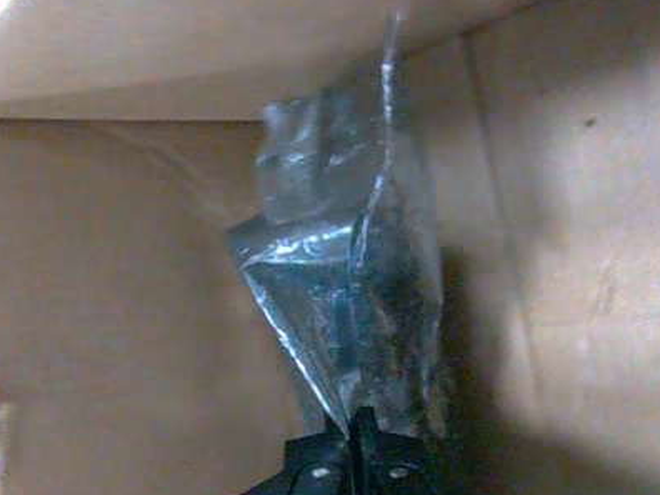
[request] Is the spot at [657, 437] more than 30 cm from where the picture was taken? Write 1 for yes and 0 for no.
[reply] 0
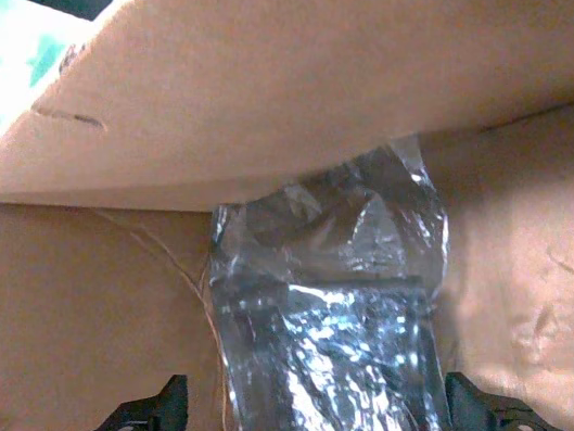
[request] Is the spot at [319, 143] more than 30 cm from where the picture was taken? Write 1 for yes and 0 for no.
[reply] 0
